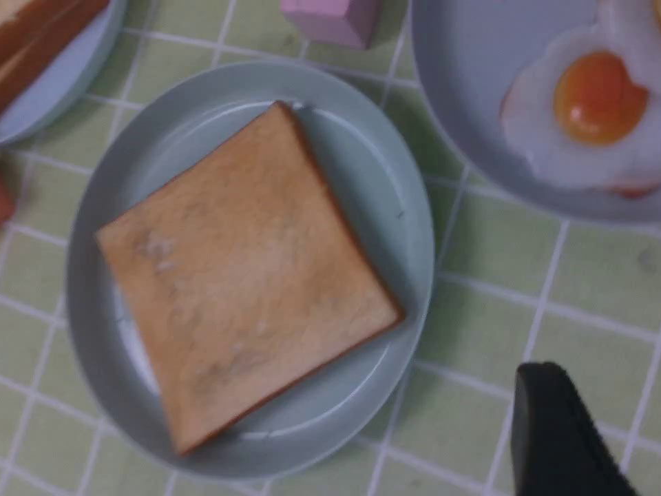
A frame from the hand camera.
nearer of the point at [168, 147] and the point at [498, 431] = point at [498, 431]
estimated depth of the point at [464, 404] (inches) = 11
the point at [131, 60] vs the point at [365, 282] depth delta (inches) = 3
